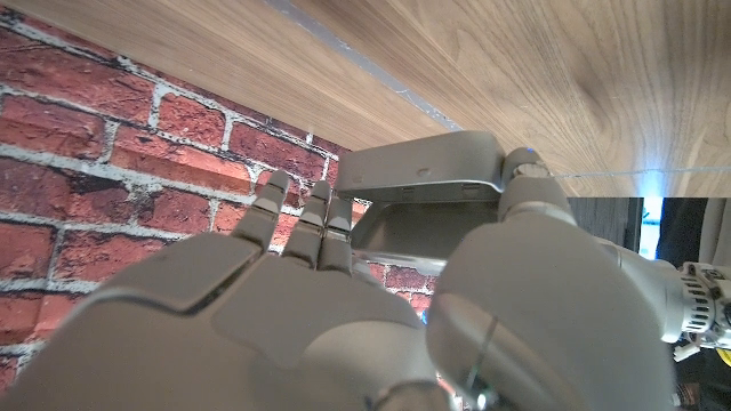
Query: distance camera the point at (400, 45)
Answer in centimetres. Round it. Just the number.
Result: 25
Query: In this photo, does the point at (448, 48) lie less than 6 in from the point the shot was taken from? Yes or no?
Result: no
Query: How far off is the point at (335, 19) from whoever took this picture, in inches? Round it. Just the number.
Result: 9
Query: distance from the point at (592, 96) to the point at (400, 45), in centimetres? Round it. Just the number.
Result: 22
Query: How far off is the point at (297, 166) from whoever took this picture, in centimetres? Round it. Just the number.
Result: 51
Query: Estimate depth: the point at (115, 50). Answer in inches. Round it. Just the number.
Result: 13
